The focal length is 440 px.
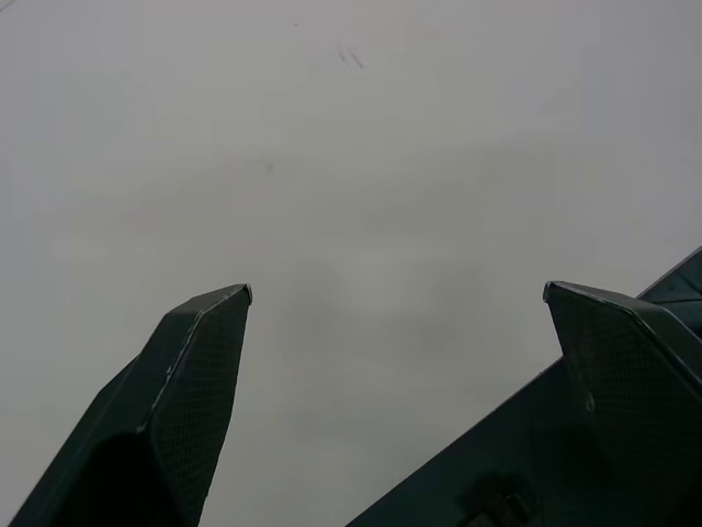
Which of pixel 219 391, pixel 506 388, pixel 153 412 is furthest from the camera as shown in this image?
pixel 506 388

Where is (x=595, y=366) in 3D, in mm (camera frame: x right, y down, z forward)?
(46, 19, 80)

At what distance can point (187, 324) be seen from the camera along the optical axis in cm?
7.0

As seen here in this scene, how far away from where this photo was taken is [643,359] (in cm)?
6.7

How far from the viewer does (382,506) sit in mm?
159

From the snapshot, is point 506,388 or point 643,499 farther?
point 506,388

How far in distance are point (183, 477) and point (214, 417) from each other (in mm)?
13

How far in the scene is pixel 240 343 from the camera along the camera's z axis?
95 millimetres

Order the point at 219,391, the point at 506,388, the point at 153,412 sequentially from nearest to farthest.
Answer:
1. the point at 153,412
2. the point at 219,391
3. the point at 506,388

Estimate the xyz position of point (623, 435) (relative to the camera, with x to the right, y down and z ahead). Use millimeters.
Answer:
(46, 28, 71)

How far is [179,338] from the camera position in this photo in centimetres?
6.7

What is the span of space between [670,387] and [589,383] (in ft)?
0.07

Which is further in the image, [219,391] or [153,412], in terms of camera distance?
[219,391]

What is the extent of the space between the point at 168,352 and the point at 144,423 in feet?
0.04

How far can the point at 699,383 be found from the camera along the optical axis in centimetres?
5.8

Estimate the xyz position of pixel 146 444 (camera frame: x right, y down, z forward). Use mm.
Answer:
(-26, 23, 56)

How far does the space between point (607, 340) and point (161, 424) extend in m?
0.07

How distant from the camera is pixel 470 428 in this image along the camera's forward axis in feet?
0.52

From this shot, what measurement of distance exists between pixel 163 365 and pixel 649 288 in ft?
0.53

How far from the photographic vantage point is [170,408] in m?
0.06

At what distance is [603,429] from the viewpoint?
0.08 metres

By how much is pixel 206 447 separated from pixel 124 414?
2.0 cm
